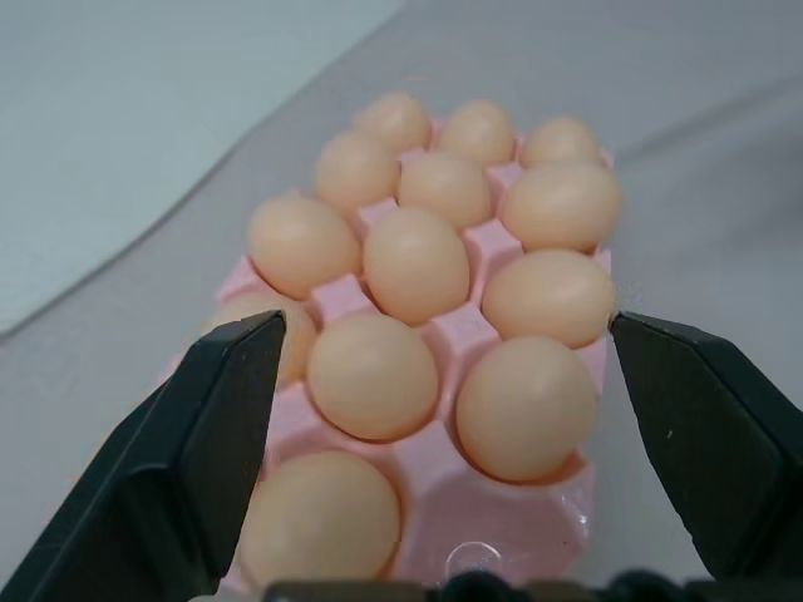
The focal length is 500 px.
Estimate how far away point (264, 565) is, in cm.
11.6
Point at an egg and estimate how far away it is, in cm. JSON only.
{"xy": [525, 406], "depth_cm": 13.4}
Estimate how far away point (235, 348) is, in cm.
7.6
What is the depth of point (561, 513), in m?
0.13
